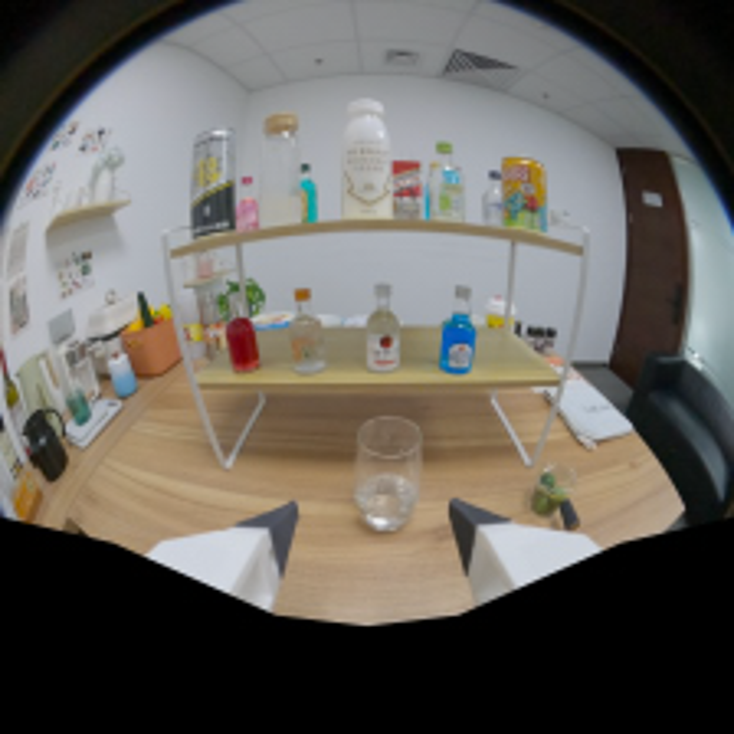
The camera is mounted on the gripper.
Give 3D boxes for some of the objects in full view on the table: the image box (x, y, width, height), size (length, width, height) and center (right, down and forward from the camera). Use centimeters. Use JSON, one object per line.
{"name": "clear drinking glass", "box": [354, 416, 69, 115], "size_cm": [6.6, 6.5, 13.5], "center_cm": [2.2, 12.8, 29.3]}

